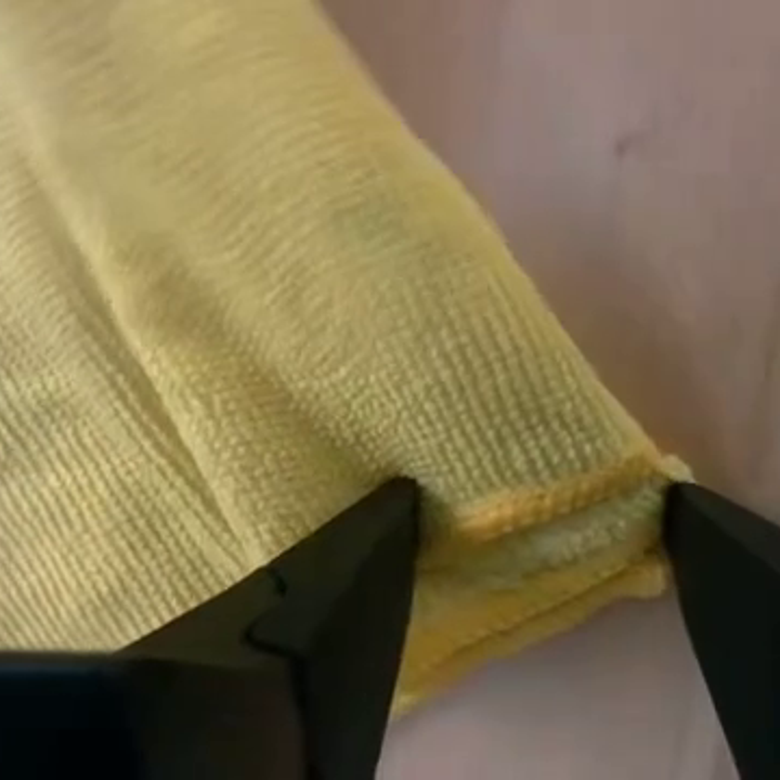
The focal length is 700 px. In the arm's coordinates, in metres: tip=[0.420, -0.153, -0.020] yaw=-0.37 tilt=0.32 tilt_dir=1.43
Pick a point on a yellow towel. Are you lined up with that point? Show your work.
Yellow towel: at (172, 315)
Where the gripper would land: (558, 519)
Offset right in the picture ≈ -0.059 m
Offset up in the picture ≈ 0.032 m
Picture right, in the arm's axes = (cos(yaw), sin(yaw)) = (cos(-0.37), sin(-0.37)) = (0.932, -0.362)
Picture up, in the arm's axes = (-sin(yaw), cos(yaw)) = (0.362, 0.932)
Move = offset right · picture right + offset up · picture up = -0.059 · (0.932, -0.362) + 0.032 · (0.362, 0.932) = (-0.043, 0.051) m
Goal = tip + move = (0.420, -0.153) + (-0.043, 0.051) = (0.377, -0.102) m
Length of the move = √((-0.043)² + 0.051²) = 0.067 m
Lined up (within 0.02 m)? 0.067 ≥ 0.02, so no
